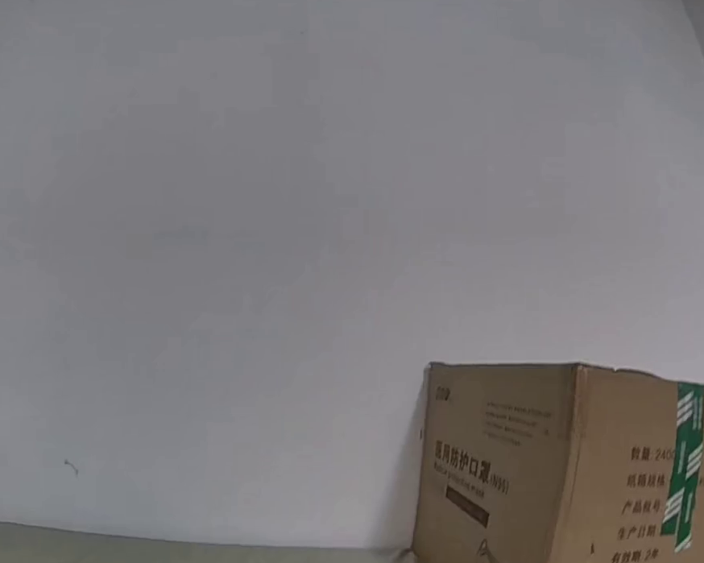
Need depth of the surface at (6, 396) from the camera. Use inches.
Around 39.2in.
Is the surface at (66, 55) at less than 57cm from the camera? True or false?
false
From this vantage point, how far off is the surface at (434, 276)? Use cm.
126.6cm.
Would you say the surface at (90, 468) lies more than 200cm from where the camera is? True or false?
false
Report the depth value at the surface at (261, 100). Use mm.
Roughly 1273mm from the viewpoint.
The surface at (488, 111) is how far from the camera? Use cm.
140.0cm, roughly.
